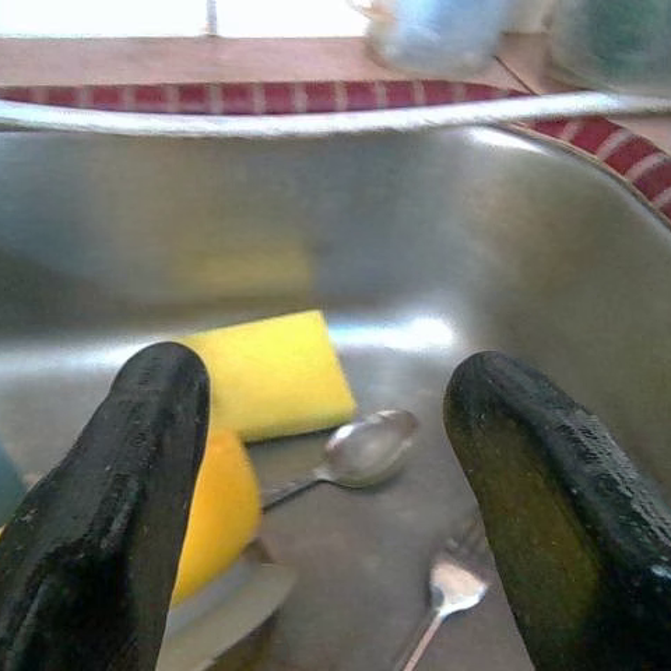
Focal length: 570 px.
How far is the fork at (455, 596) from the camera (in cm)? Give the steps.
Real size ≈ 2.1 cm
Opposite edges: (430, 588), (476, 604)
Apparent size = sqrt((476 - 430)^2 + (604 - 588)^2) = 49 px
Distance = focal length * real size / apparent size = 570 * 2.1 / 49 = 24.4 cm
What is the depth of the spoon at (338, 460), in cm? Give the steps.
Real size ≈ 2.7 cm
Opposite edges: (329, 439), (349, 486)
Apparent size = sqrt((349 - 329)^2 + (486 - 439)^2) = 51 px
Distance = focal length * real size / apparent size = 570 * 2.7 / 51 = 30.2 cm
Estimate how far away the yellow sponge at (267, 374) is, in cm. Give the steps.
Real size ≈ 6.4 cm
Opposite edges: (257, 322), (280, 436)
Apparent size = sqrt((280 - 257)^2 + (436 - 322)^2) = 116 px
Distance = focal length * real size / apparent size = 570 * 6.4 / 116 = 31.4 cm
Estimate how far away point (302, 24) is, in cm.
30.0
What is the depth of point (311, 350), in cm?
31.0
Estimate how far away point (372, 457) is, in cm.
29.0
